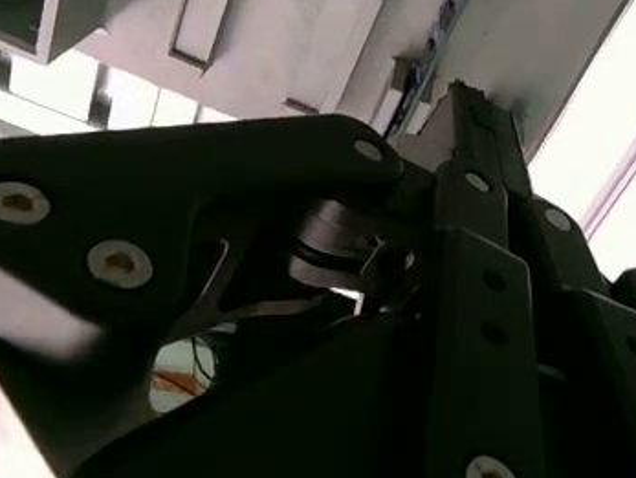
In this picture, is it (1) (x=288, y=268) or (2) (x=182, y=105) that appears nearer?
(1) (x=288, y=268)

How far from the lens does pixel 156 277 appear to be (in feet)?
0.263

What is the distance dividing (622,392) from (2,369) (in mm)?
68

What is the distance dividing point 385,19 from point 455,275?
6.73 inches

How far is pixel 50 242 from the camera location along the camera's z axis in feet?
0.259

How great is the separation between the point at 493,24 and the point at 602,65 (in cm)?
4.3

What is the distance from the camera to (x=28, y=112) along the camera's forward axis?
305 millimetres

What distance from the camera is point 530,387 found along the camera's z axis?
3.17 inches

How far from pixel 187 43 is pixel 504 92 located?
0.113 metres

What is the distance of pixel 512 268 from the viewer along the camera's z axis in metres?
0.100

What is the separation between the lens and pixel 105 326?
0.241 feet

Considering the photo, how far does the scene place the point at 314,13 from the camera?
248 millimetres

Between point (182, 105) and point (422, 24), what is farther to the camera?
point (182, 105)

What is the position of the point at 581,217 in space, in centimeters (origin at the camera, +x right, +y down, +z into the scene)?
(10.4, -0.8, 27.7)

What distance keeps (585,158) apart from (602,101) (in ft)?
0.080

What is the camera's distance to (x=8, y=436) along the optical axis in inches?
3.05

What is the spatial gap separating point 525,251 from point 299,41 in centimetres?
15.8

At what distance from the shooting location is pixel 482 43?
0.243 m

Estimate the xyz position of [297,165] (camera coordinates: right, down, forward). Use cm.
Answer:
(-0.3, -1.1, 10.6)

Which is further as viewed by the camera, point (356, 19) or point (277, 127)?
point (356, 19)

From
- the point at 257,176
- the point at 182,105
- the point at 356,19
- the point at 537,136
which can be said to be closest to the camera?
the point at 257,176

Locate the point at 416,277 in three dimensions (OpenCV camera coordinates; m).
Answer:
(0.015, 0.006, 0.111)

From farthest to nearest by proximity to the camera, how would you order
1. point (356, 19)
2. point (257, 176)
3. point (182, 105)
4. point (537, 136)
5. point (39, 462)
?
point (182, 105) → point (537, 136) → point (356, 19) → point (257, 176) → point (39, 462)
